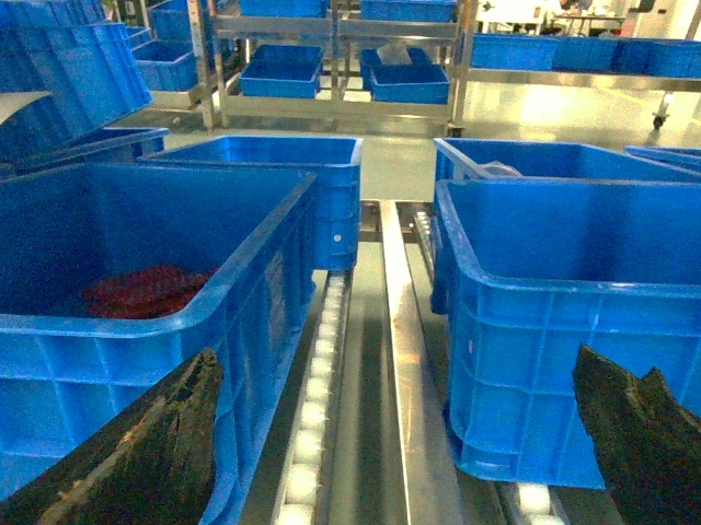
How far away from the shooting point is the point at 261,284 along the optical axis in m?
0.32

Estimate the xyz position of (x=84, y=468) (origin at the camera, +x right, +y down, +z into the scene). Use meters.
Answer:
(-0.042, 0.030, 0.066)

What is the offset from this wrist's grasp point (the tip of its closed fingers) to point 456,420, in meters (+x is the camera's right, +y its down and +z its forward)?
(0.062, 0.089, 0.230)

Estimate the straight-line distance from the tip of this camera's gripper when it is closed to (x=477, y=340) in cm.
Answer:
19.5

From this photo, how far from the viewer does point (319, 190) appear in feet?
2.04

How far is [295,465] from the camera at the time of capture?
340 mm

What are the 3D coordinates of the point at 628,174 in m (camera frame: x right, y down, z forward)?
(0.491, -0.181, 0.810)

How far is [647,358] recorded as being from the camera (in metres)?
0.27

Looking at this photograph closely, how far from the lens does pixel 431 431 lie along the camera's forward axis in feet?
1.25

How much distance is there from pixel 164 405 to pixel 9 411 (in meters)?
0.20

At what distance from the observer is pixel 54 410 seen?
21.3 centimetres

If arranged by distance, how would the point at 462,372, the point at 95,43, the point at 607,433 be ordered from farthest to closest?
the point at 95,43, the point at 462,372, the point at 607,433

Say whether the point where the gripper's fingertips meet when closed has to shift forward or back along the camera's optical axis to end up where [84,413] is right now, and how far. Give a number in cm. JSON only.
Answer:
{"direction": "forward", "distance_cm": 11.3}

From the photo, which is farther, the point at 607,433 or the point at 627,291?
the point at 627,291

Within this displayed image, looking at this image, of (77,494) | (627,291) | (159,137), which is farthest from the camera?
(159,137)

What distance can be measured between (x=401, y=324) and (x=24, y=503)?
48.4cm

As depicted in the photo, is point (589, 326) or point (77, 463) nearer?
point (77, 463)

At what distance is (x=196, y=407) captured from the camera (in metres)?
0.09

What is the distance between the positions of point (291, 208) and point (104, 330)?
23.6cm

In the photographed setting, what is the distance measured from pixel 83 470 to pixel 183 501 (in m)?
0.02

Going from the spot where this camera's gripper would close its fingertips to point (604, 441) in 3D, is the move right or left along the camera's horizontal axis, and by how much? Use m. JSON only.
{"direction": "right", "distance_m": 0.042}

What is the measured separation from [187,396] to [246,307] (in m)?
0.21

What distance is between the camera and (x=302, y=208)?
48.4cm

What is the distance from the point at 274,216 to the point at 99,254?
0.38m

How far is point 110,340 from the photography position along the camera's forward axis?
0.625 feet

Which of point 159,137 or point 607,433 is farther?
point 159,137

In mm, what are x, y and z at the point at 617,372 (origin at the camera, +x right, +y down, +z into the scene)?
(50, 20, 86)
